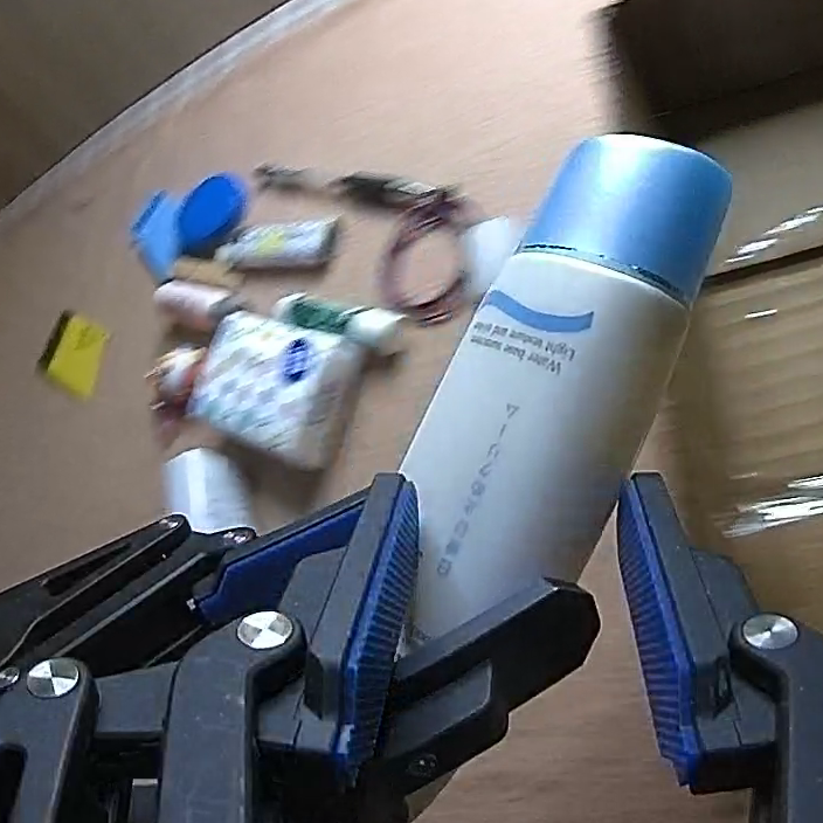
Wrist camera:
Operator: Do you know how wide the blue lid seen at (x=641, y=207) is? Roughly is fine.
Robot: Approx. 3cm.
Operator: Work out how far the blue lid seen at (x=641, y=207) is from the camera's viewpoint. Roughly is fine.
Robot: Approx. 13cm.
